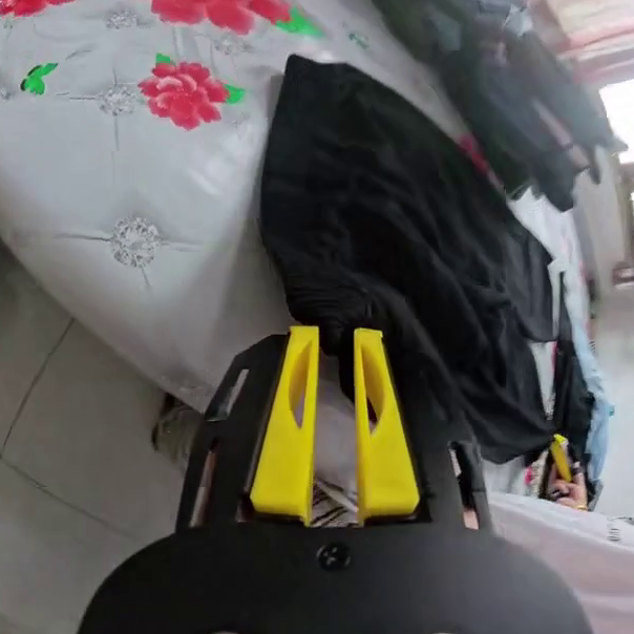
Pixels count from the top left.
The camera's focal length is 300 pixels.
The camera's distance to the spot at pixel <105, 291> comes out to 0.177 m.
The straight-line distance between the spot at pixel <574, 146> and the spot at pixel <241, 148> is 0.652 m.
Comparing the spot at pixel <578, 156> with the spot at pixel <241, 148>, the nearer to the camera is the spot at pixel <241, 148>.
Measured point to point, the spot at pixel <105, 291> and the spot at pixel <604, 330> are 3.013 m apart.
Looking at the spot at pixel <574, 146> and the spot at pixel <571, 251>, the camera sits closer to the spot at pixel <574, 146>.
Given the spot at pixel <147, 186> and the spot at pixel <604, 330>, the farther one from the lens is the spot at pixel <604, 330>.
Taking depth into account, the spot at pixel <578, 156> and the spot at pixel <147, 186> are 0.748 m apart.
